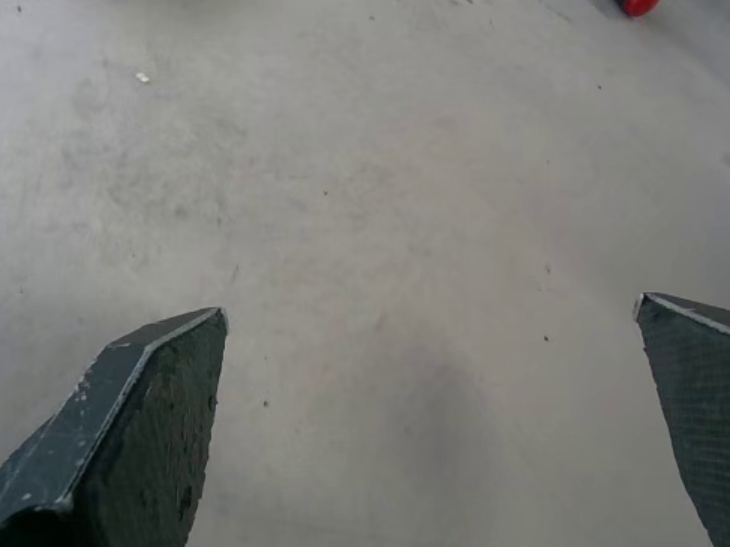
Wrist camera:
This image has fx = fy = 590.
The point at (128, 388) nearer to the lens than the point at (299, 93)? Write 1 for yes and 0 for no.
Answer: 1
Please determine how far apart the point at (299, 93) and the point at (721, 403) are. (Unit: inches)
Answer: About 5.1 inches, straight-line.
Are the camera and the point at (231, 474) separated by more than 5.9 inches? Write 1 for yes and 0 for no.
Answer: 0
